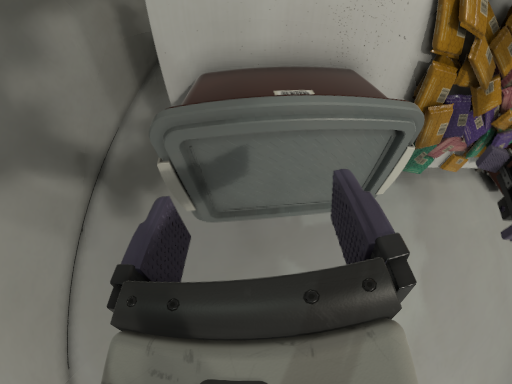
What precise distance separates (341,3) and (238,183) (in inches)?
10.66

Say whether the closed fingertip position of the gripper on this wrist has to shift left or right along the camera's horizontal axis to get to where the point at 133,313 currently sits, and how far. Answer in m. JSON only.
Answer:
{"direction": "left", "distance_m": 0.040}

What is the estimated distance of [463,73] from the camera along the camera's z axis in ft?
0.70

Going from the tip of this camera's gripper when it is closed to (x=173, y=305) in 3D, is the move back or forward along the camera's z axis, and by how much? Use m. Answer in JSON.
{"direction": "back", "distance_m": 0.071}

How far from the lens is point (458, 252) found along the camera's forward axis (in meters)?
0.40

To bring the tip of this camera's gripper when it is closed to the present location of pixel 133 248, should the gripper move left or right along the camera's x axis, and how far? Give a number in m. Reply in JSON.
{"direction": "left", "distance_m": 0.058}

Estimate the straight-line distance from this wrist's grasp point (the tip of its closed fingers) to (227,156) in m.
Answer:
0.11

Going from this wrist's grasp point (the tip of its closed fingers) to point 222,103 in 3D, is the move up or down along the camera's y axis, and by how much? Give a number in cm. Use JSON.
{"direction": "up", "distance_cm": 8.4}

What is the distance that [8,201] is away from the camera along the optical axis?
207 millimetres

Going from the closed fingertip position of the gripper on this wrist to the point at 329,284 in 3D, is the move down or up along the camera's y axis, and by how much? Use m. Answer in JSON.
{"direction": "down", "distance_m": 0.018}

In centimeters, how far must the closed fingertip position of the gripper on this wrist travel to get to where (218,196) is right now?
17.0

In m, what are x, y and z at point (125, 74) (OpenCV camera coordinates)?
(-0.478, -0.431, 0.626)

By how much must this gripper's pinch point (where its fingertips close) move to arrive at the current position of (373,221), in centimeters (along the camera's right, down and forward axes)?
(4.9, 0.3, -5.1)

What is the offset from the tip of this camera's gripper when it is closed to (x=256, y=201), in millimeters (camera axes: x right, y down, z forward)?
(2, 4, 181)

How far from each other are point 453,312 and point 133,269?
2.075ft

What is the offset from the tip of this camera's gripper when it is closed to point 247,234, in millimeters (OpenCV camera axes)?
(-16, 77, 308)

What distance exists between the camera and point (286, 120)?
180 mm

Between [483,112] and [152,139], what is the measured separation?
0.56 metres

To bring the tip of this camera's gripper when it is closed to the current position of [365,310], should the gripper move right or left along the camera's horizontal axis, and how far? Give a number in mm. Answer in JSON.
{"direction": "right", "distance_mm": 32}

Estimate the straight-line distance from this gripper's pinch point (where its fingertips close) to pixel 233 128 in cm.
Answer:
8.5
